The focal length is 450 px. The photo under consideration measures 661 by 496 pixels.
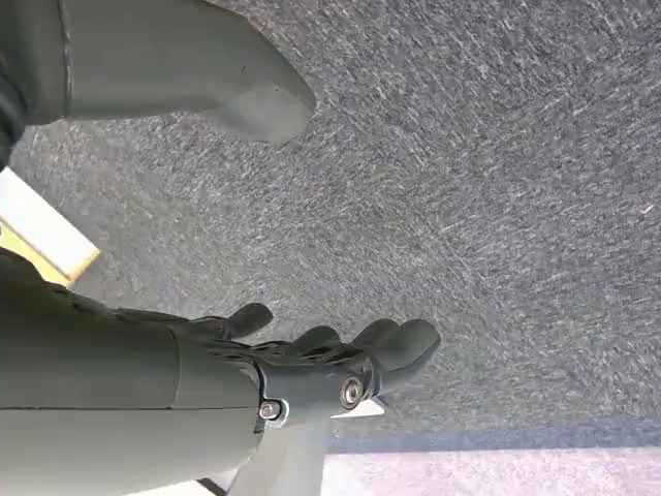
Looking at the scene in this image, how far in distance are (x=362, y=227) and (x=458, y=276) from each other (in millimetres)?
200

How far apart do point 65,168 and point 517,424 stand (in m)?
1.264

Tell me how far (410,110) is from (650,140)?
0.306 meters

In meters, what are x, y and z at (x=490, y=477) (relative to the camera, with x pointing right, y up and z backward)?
(0.455, -0.657, -1.280)

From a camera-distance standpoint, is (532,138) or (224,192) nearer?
(532,138)

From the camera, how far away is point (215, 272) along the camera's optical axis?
3.693ft

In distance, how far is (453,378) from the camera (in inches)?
41.24

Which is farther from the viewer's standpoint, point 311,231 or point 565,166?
point 311,231

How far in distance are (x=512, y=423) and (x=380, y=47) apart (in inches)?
35.61

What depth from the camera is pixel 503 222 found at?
2.390ft

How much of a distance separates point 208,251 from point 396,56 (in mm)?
663

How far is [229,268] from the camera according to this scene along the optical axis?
1090 millimetres

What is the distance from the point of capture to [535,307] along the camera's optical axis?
0.817 metres

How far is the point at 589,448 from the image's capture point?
1025 millimetres

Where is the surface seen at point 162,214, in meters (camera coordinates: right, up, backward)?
(-0.402, 0.080, -1.054)

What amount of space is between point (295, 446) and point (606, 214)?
87.0cm

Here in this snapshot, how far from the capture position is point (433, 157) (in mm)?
699

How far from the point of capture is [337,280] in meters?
0.973

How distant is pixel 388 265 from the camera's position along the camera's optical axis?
0.886 metres

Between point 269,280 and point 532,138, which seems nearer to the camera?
point 532,138

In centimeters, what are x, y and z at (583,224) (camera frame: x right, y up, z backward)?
(37.8, 3.5, -68.0)
